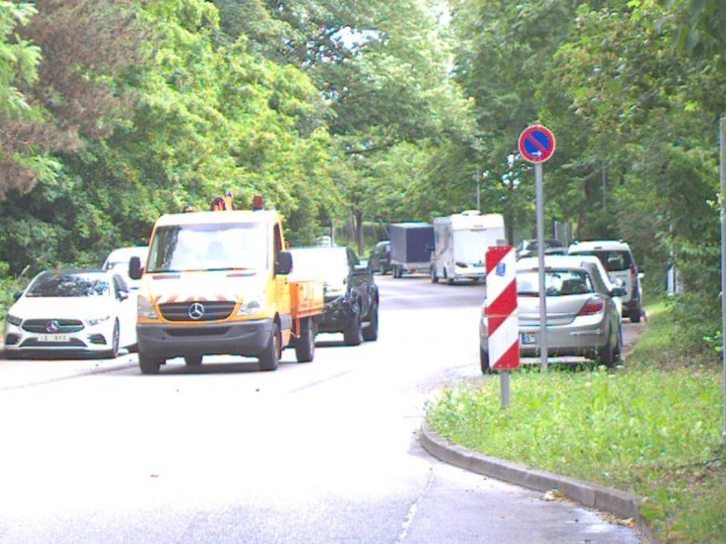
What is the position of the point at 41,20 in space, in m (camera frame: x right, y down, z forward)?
(-4.67, -3.63, 46.32)

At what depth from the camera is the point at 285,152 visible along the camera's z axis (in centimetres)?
7151

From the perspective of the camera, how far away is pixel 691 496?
18139 mm

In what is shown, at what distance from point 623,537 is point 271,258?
29439 mm

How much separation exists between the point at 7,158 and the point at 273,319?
9.17 m

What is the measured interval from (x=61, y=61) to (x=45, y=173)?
353 inches

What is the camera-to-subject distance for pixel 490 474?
22.8 m

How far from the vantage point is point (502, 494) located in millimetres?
20355

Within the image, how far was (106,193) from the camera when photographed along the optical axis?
64.1m

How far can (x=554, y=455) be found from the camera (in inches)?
871

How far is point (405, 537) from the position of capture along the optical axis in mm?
17428

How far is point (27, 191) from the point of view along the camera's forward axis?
54.3 m

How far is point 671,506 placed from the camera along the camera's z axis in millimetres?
17862

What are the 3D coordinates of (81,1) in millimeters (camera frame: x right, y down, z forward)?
(-4335, -4146, 49128)

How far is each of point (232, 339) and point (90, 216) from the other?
66.3 feet

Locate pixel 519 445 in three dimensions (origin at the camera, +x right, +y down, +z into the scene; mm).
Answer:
(1132, 1244, 23085)
